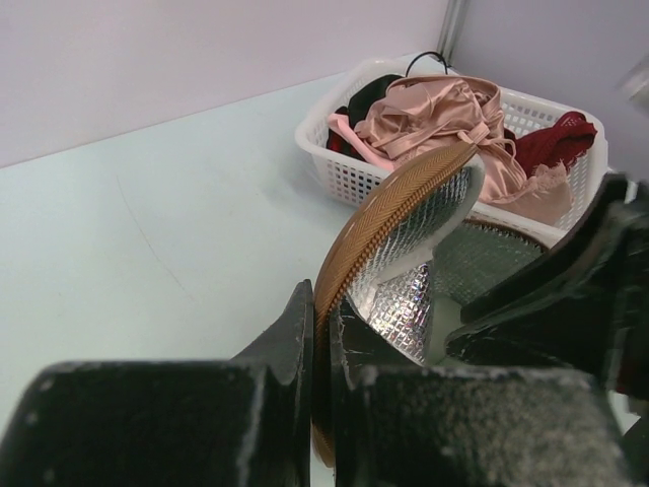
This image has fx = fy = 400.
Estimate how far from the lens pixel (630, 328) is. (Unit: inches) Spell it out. Seven inches
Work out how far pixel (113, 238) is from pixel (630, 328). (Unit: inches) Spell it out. Twenty inches
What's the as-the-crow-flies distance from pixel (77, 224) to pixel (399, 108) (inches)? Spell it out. Seventeen inches
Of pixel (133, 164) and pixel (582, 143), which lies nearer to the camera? Pixel (582, 143)
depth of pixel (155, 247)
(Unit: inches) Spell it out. Nineteen inches
